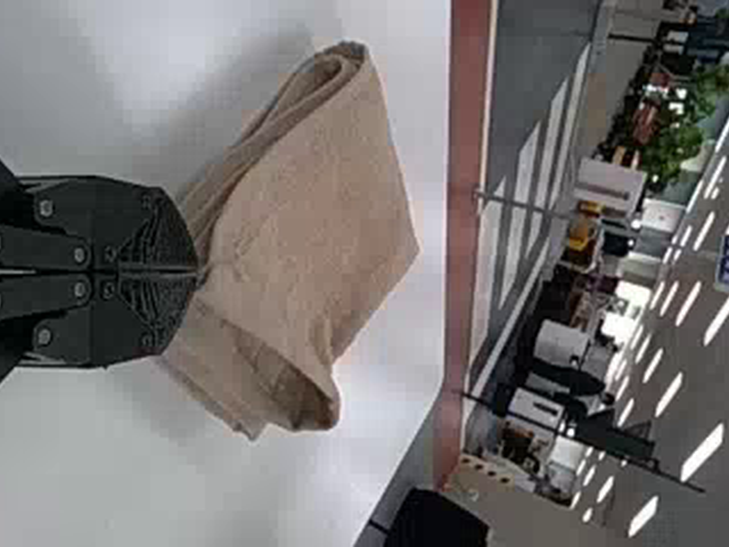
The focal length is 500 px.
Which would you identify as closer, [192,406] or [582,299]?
[192,406]

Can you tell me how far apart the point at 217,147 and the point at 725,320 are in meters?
7.905

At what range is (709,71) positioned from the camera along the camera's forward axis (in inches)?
432.46

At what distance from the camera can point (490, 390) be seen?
281.82 inches

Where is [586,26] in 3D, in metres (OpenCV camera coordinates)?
(2.382, -2.656, 5.265)

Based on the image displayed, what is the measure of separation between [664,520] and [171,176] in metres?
7.796

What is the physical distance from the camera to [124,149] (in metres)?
0.232

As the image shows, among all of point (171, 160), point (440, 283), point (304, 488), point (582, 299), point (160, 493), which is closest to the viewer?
point (171, 160)

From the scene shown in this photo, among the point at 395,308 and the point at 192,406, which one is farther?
the point at 395,308

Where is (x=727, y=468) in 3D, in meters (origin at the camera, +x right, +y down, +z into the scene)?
(3.724, 2.000, 5.050)

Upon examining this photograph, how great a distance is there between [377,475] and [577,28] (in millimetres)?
5465

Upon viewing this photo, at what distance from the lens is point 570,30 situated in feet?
15.475

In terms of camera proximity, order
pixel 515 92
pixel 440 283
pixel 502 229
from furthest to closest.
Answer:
1. pixel 502 229
2. pixel 515 92
3. pixel 440 283

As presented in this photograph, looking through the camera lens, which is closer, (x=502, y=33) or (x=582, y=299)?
(x=502, y=33)

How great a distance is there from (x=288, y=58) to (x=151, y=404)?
0.744 feet

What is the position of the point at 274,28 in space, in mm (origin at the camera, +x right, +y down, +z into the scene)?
(-53, -143, 286)

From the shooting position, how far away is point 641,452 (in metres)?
4.418

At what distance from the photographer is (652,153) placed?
9.521 m

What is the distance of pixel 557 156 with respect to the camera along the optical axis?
5.925 m

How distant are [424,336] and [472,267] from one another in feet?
11.659

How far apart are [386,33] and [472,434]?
697.9cm

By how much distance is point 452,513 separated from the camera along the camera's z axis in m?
4.446

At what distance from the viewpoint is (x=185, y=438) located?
13.39 inches
